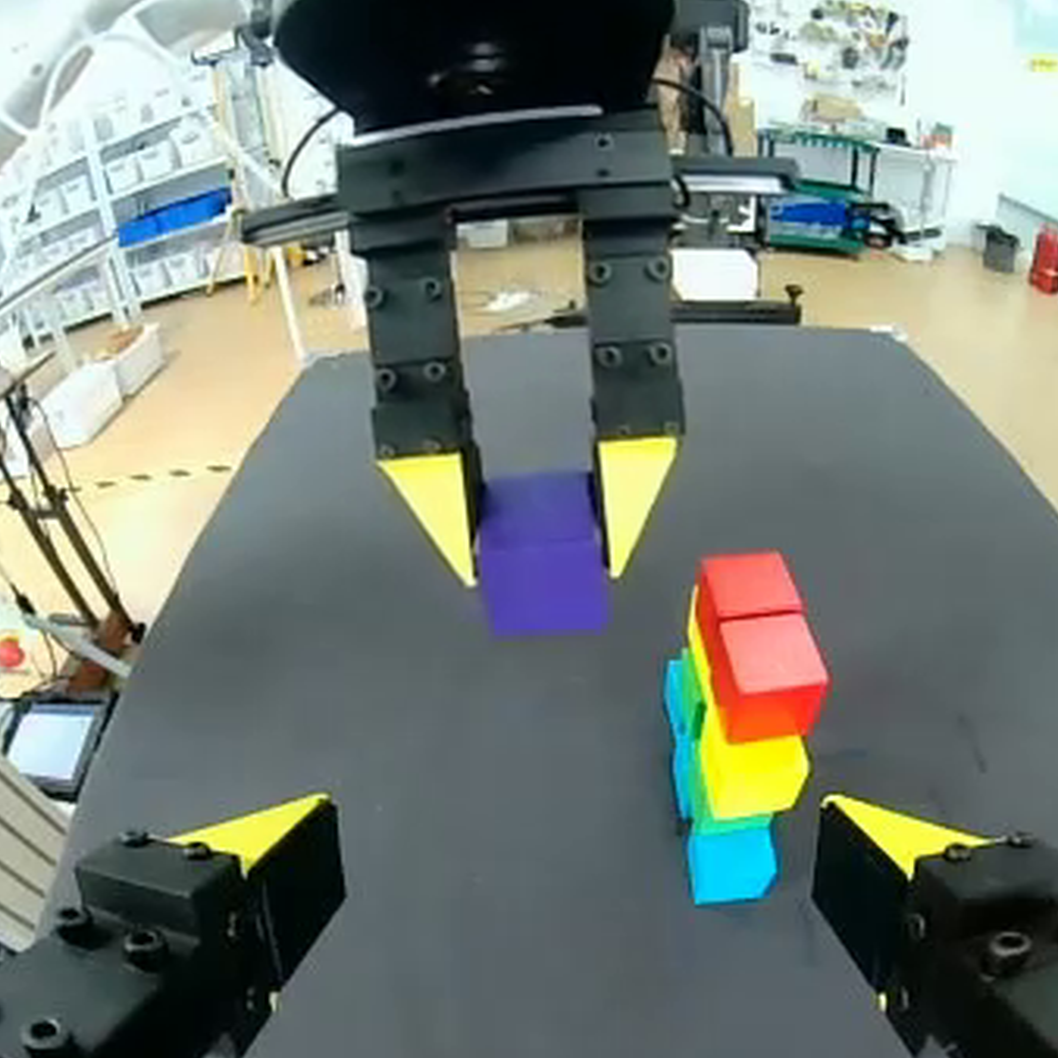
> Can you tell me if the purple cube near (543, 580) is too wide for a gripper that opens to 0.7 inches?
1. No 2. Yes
2
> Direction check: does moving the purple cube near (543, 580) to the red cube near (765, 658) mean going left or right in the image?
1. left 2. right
2
